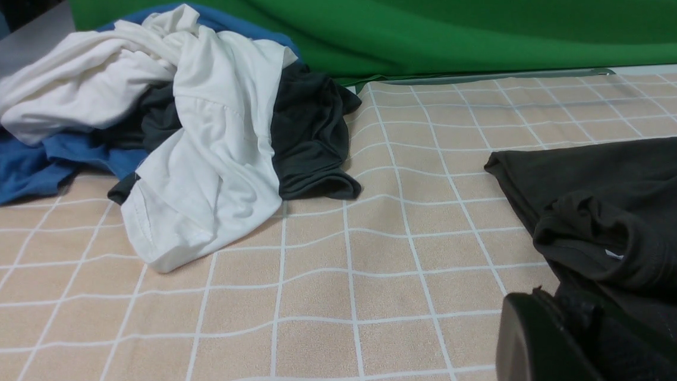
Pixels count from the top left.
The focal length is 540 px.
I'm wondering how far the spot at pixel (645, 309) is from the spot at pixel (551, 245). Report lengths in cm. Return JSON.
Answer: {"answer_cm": 8.3}
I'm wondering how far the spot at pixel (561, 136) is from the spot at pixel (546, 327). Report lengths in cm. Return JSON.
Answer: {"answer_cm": 44.1}
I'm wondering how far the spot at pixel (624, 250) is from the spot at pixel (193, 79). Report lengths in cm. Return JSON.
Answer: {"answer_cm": 35.7}
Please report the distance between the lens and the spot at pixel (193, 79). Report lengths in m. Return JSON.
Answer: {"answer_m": 0.470}
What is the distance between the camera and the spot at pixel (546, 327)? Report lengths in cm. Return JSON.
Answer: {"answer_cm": 9.7}
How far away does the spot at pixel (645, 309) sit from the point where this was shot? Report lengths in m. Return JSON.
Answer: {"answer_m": 0.271}
